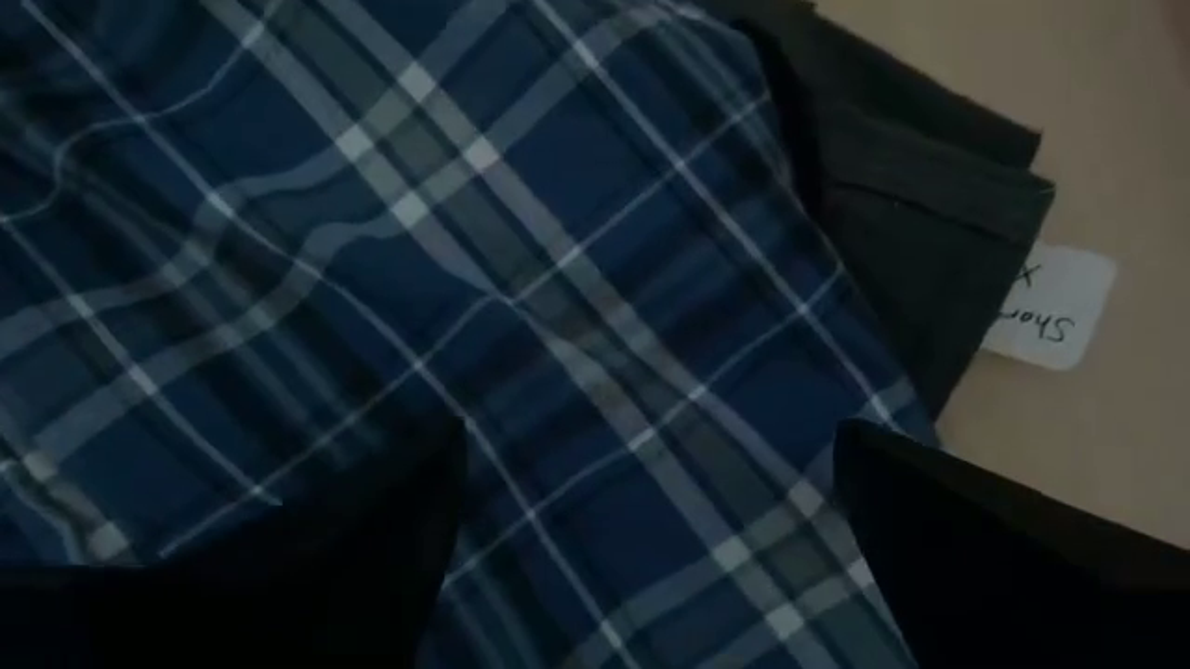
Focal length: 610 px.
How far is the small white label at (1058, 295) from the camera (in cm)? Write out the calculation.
Actual size: about 3.8 cm
Opposite edges: (1026, 361), (1082, 249)
Apparent size = sqrt((1082 - 1026)^2 + (361 - 249)^2) = 125 px
Distance from the camera = focal length * actual size / apparent size = 610 * 3.8 / 125 = 18.5 cm
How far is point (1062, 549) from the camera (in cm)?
6.1
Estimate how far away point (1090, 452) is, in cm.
18.5
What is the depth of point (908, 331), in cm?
17.9
